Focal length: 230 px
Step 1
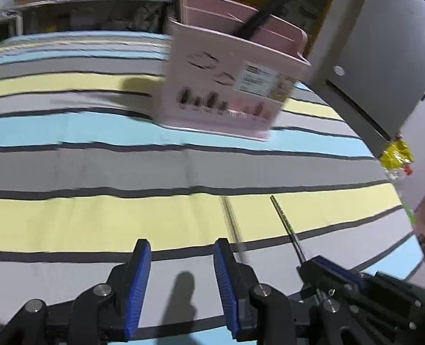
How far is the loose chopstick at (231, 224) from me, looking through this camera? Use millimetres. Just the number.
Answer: 184
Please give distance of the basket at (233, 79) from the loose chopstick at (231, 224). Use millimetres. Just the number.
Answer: 135
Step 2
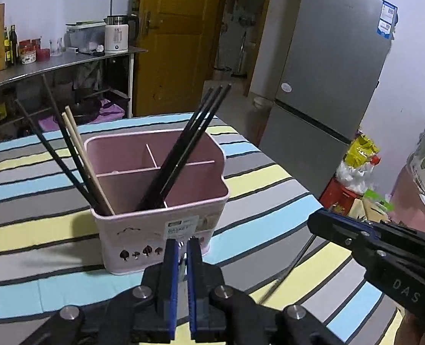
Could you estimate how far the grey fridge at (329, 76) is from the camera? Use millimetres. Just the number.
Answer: 989
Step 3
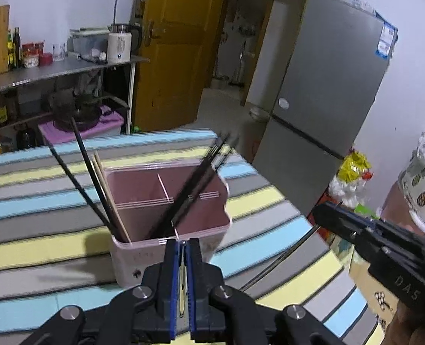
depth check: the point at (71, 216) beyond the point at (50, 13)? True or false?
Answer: false
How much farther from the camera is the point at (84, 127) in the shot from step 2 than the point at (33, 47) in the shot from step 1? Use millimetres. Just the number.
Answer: 213
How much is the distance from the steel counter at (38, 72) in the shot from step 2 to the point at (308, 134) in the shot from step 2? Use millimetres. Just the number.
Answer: 1407
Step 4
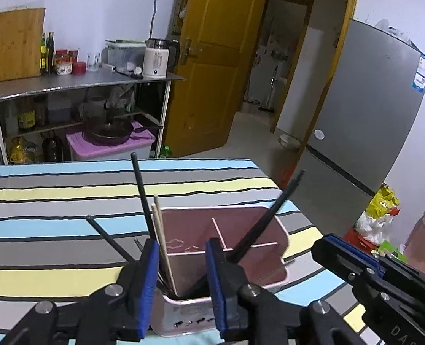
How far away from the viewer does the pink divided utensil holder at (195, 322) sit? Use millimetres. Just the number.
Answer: 240
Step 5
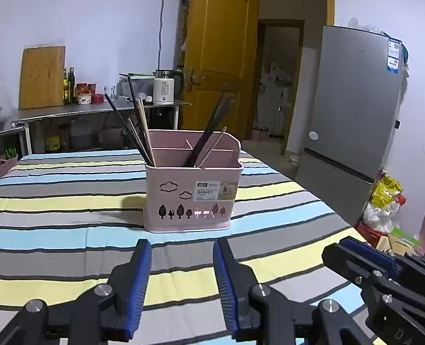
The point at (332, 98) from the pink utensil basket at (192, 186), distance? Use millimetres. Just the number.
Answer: 1150
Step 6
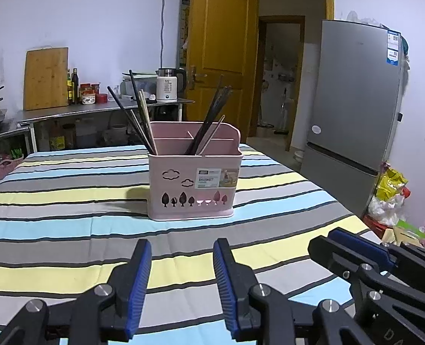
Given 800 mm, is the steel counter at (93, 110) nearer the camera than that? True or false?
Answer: false
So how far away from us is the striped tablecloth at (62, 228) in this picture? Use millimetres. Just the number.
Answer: 298
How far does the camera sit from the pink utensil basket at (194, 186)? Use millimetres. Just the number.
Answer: 359
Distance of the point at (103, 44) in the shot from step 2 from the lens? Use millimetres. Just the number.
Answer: 1188
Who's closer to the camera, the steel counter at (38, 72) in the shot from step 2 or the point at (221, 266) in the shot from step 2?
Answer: point at (221, 266) in the shot from step 2
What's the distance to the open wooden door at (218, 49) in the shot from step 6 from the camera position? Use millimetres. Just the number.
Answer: 1762
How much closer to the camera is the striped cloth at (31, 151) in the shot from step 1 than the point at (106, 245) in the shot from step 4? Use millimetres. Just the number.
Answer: 162
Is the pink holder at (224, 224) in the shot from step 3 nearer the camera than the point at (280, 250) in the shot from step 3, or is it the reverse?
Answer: pink holder at (224, 224) in the shot from step 3
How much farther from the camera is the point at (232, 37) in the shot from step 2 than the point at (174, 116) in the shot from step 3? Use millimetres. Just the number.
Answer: 1418
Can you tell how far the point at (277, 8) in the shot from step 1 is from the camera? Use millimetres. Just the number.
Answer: 195
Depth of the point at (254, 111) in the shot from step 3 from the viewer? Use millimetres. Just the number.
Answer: 2960
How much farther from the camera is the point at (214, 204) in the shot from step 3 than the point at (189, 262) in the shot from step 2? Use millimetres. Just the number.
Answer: 215
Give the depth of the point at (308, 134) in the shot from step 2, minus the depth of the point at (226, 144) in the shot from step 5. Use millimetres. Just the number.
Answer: 773
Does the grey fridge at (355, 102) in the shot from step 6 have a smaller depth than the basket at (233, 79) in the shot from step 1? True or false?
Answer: false
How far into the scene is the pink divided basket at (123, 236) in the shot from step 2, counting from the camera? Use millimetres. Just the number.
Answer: 219
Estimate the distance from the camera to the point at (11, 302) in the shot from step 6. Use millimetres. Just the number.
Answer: 160
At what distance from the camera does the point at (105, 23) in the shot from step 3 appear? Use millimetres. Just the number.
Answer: 1331
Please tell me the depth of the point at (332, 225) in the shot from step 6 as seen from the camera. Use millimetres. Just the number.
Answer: 391
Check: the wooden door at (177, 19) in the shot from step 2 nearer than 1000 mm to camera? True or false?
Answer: false
